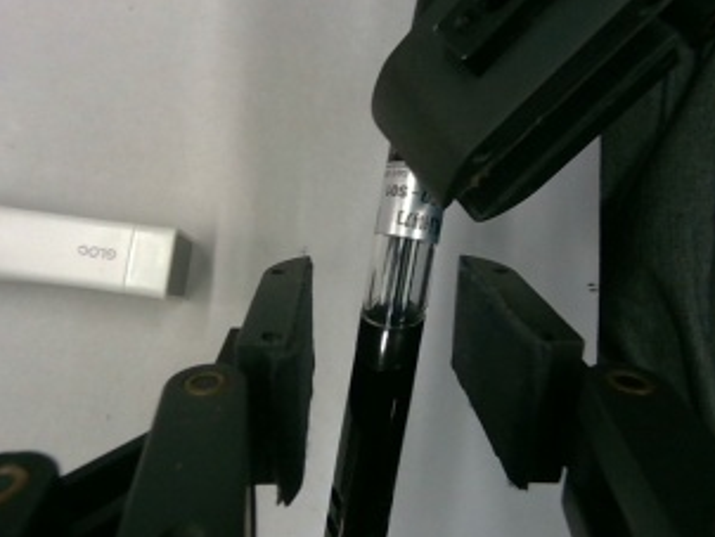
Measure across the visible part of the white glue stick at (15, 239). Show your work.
Real size ≈ 1.9 cm
Opposite edges: (12, 279), (18, 208)
Size in pixels = sqrt((18 - 12)^2 + (279 - 208)^2) = 71 px
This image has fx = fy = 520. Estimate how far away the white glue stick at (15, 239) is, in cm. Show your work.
Depth = focal length * real size / size in pixels = 520 * 1.9 / 71 = 13.9 cm
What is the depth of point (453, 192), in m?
0.07
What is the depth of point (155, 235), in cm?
13.8
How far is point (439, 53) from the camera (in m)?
0.07
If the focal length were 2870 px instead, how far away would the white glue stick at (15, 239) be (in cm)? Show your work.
Depth = focal length * real size / size in pixels = 2870 * 1.9 / 71 = 76.8 cm
